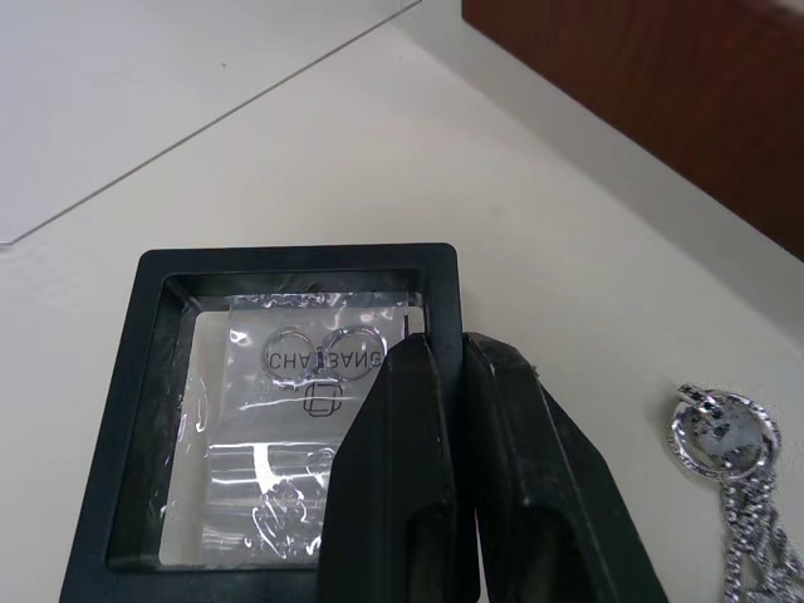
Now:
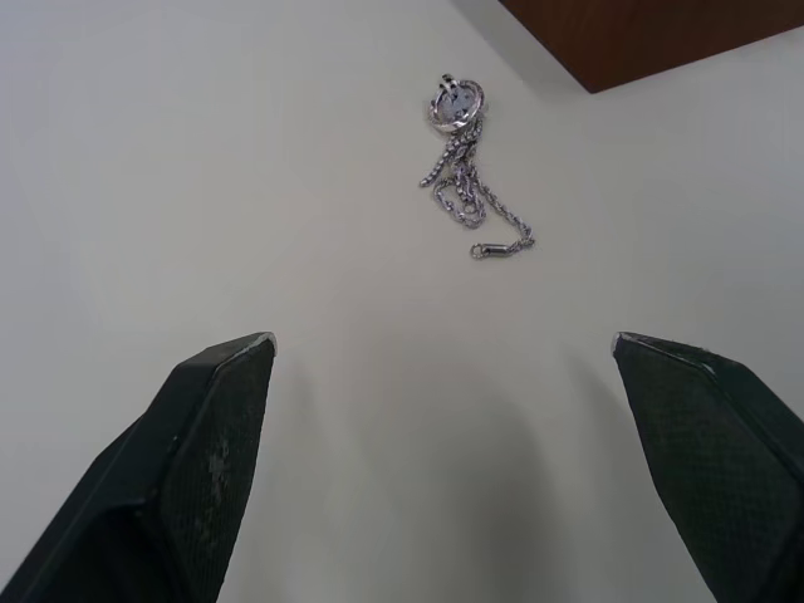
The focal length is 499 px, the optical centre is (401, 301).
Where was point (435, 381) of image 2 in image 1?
out of view
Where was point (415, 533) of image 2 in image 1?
out of view
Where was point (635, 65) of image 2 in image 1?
out of view
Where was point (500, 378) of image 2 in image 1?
out of view
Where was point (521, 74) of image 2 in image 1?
[756, 295]
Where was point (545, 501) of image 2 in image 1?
out of view
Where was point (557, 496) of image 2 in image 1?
out of view
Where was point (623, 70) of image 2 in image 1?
out of view
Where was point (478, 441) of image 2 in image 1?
out of view
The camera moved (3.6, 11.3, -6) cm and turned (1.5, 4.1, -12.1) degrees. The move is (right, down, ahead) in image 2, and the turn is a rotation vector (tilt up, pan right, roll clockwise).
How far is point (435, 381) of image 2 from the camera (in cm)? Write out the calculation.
Match in image 1: out of view, so can't triangulate
Depth by eye: about 13.5 cm
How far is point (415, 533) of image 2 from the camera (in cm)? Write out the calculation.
Match in image 1: out of view, so can't triangulate
Depth by eye: about 11.6 cm
